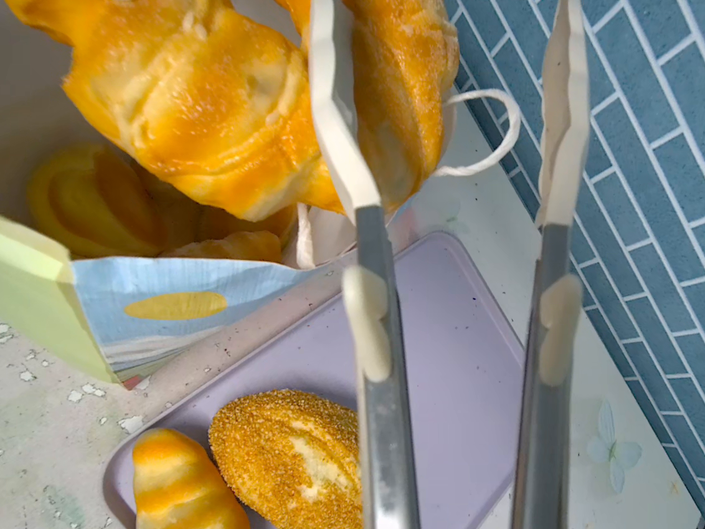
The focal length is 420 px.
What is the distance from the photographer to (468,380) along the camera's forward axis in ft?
1.506

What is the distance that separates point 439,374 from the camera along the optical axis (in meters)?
0.451

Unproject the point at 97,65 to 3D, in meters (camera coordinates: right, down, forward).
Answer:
(-0.067, -0.050, 0.146)

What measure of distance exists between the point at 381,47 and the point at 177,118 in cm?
6.7

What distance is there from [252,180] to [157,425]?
285 millimetres

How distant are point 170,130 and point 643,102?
450mm

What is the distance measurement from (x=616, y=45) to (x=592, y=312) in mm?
328

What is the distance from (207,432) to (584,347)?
468 millimetres

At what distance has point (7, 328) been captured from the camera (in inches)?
14.45

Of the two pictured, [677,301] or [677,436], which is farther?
[677,436]

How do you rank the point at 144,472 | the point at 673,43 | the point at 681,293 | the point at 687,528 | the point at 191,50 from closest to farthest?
1. the point at 191,50
2. the point at 144,472
3. the point at 673,43
4. the point at 681,293
5. the point at 687,528

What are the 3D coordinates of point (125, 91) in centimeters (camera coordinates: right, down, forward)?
(-6.0, -4.4, 14.6)

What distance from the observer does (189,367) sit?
38.9 centimetres

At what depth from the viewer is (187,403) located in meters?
0.378

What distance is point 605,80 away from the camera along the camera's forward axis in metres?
0.423

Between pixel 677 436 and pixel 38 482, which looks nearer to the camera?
pixel 38 482

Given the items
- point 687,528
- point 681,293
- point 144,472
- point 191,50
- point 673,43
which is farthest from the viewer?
point 687,528

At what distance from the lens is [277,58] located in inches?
5.91

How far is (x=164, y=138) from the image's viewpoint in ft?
0.481

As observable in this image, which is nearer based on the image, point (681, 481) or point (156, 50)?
point (156, 50)

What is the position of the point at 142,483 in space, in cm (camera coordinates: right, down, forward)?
(-14.3, 14.7, 33.0)

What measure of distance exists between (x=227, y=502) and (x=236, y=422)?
0.180 feet

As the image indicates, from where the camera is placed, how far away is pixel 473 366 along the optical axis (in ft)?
1.527
